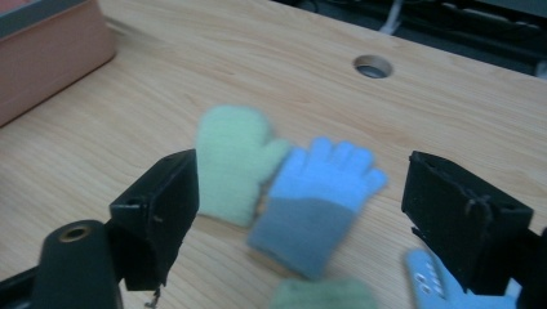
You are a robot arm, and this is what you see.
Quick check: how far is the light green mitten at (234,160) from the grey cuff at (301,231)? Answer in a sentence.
Measured in 3D, the distance from the light green mitten at (234,160) to the grey cuff at (301,231) is 3.1 in.
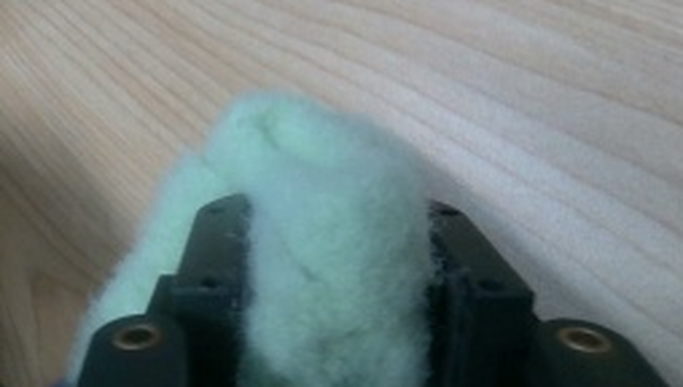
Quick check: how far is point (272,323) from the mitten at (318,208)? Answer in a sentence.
Measured in 3D, the distance from point (272,323) to the mitten at (318,208) is 0.7 in.
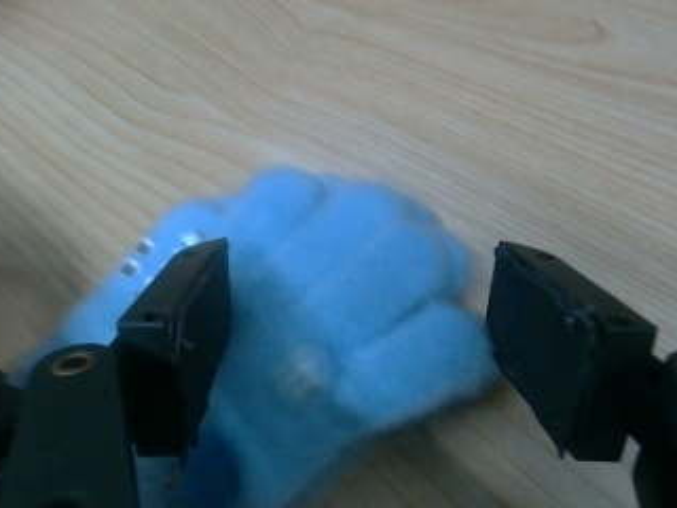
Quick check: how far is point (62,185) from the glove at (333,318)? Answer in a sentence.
Measured in 3D, the distance from point (62,185) to the glove at (333,318) is 4.4 in.
